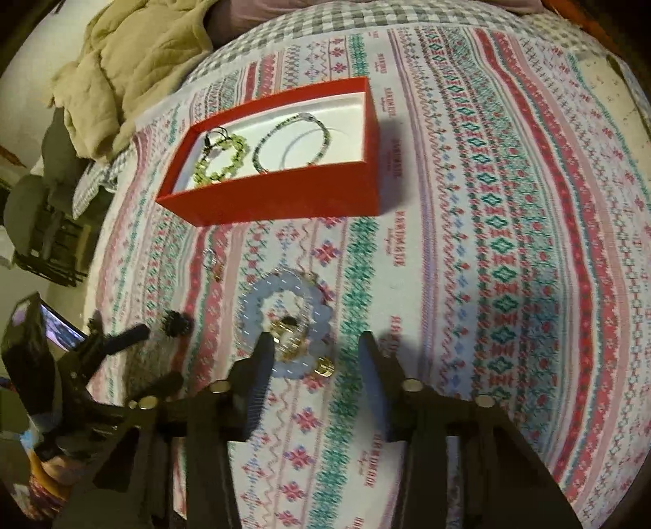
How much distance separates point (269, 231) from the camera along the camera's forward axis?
199mm

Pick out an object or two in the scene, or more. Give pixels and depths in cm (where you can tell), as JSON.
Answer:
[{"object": "crumpled beige blanket", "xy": [134, 61]}, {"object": "pale blue bead bracelet", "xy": [319, 317]}, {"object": "dark chair", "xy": [44, 227]}, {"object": "grey-and-white checked sheet", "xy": [309, 29]}, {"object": "patterned cloth", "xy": [508, 243], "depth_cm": 12.9}]

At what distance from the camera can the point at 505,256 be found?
0.422 feet

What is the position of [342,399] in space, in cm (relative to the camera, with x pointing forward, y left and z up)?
(14.6, -1.5, -7.9)

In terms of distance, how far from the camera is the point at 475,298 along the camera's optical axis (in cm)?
13.1

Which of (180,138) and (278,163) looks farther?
(180,138)

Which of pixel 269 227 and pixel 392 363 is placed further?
pixel 269 227

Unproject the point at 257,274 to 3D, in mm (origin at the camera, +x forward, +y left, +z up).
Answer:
(192, 48, 1)

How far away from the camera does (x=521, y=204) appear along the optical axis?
131mm

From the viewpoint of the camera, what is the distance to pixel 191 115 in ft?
1.021

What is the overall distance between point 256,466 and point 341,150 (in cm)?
24.1

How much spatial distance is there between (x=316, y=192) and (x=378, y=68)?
201 mm

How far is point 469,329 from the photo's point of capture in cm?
12.8

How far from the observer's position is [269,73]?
0.255m

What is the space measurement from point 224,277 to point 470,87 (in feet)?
0.997

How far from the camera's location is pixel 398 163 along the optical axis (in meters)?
0.179

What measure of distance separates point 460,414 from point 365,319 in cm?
9.5

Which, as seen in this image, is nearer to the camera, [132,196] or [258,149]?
[258,149]
